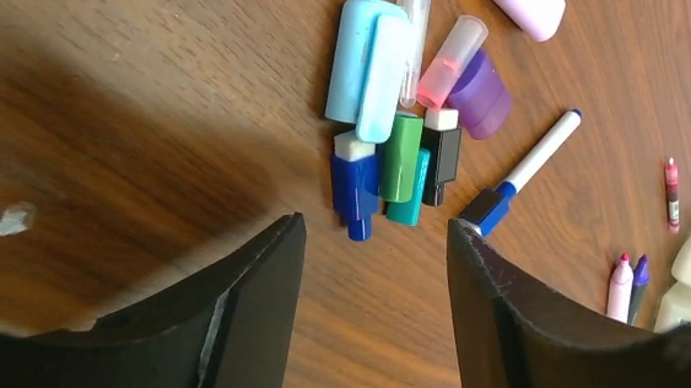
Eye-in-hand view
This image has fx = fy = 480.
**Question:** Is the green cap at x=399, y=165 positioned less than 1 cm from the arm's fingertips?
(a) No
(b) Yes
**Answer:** a

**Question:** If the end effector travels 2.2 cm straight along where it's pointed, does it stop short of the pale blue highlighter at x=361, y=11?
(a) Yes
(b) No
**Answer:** a

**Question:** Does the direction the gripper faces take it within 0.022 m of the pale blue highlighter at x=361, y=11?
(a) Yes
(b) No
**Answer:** b

